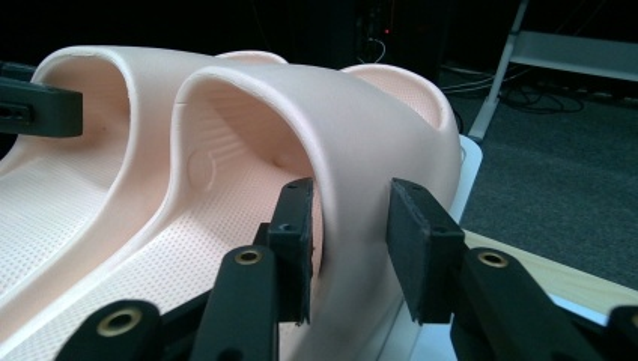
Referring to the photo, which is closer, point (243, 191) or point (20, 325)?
point (20, 325)

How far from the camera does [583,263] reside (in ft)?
3.536

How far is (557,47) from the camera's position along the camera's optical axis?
146.9 cm

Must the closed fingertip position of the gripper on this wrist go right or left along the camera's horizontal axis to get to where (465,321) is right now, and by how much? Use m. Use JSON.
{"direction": "right", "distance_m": 0.020}

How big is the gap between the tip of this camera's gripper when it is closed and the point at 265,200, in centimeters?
5.1

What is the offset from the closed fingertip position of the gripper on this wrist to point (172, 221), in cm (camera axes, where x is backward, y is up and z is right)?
(-0.5, -0.8, -6.2)

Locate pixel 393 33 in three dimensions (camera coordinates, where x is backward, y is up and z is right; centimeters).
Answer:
(-180.3, 81.2, 41.4)

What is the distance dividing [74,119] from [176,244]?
10.3 cm

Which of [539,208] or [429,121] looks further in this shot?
[539,208]

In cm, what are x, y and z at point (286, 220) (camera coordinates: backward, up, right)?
(-7.5, -0.9, -0.7)

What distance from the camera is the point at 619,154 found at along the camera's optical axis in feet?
4.671

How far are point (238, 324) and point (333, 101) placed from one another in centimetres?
6.7

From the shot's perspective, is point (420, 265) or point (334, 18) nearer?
point (420, 265)

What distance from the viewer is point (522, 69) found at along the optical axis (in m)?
1.738

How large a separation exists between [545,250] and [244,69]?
133.5cm

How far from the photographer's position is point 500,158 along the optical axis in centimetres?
145.9

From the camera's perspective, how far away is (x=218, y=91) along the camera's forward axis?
4.48 inches

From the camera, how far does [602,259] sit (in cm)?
108.3

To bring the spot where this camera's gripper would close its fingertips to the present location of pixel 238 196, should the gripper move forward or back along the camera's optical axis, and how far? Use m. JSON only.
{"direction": "forward", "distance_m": 0.032}

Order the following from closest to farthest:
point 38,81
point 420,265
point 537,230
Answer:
point 420,265
point 38,81
point 537,230

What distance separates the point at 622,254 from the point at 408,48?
122.7 cm

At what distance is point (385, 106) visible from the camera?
0.124 m

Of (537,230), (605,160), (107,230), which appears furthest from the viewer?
(605,160)

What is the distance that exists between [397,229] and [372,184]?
0.047ft

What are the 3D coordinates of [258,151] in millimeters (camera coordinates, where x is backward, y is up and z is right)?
(-166, 15, -31)

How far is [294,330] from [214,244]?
4.8 centimetres

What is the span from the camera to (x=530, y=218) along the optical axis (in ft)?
3.988
